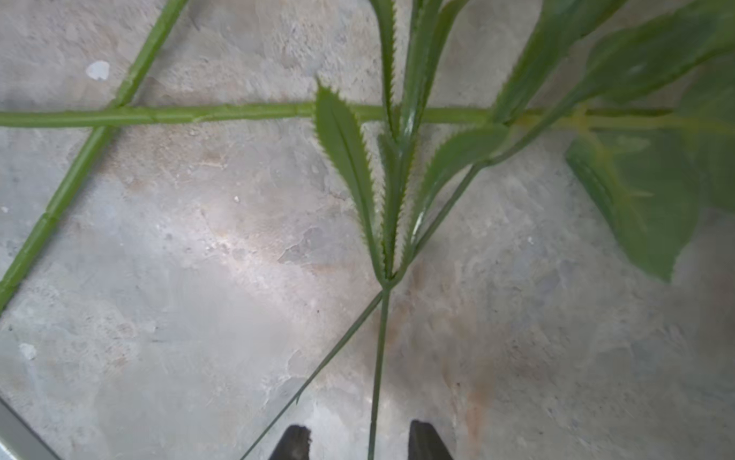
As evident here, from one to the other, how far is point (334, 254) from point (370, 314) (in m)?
0.03

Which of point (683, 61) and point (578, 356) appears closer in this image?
point (683, 61)

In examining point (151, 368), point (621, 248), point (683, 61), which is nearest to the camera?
point (683, 61)

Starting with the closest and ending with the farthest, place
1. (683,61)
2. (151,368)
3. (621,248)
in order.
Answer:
(683,61)
(621,248)
(151,368)

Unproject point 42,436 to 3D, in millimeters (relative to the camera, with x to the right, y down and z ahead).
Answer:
(-142, 84, 155)

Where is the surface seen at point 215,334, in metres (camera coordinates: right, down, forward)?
(-0.060, 0.038, 0.141)

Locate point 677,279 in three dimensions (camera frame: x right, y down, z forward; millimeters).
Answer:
(104, 15, 122)

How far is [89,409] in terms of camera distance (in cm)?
15.1

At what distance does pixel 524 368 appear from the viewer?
0.424 feet

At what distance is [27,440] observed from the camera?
155mm

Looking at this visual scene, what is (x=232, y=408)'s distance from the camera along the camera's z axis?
0.14 meters

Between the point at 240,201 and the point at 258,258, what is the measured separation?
0.02m

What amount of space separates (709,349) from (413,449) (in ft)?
0.36

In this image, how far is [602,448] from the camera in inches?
5.09

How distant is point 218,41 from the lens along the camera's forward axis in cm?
13.1

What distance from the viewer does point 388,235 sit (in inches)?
4.61

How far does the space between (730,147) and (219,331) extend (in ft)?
0.56

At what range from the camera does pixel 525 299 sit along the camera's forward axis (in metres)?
0.13

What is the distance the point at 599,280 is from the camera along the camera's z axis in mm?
125

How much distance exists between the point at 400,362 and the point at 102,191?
0.433 ft

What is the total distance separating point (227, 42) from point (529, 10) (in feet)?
0.35

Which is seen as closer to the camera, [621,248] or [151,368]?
[621,248]
